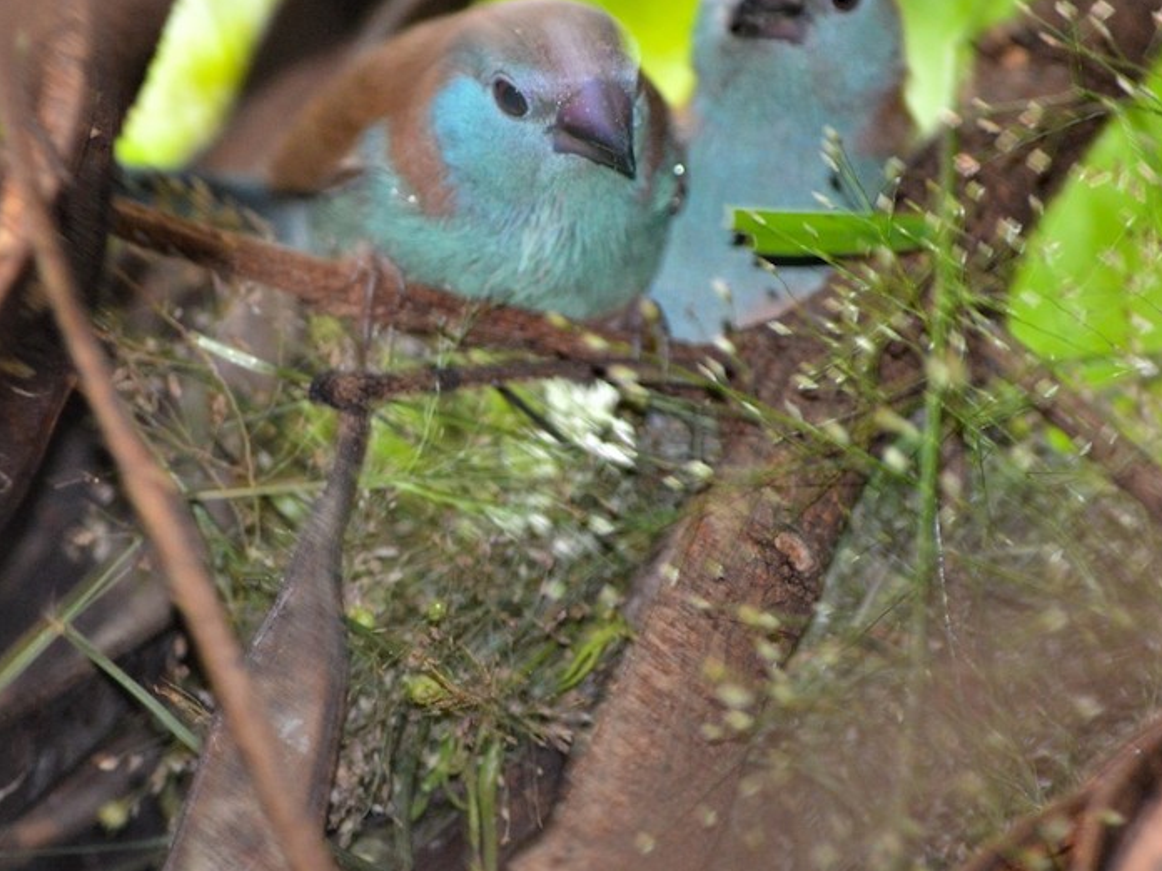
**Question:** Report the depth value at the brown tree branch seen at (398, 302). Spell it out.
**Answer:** forty-five centimetres

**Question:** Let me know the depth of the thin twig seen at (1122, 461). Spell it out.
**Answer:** forty-two centimetres

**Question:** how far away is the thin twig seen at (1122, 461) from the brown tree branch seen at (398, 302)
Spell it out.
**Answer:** twelve centimetres

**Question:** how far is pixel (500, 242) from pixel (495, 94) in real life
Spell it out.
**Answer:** three centimetres

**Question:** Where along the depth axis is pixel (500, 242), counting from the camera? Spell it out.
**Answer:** fifty-three centimetres

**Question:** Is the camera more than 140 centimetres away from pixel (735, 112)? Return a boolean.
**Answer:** false

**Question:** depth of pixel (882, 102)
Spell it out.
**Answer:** sixty-one centimetres

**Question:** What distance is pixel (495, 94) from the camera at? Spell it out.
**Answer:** fifty-three centimetres

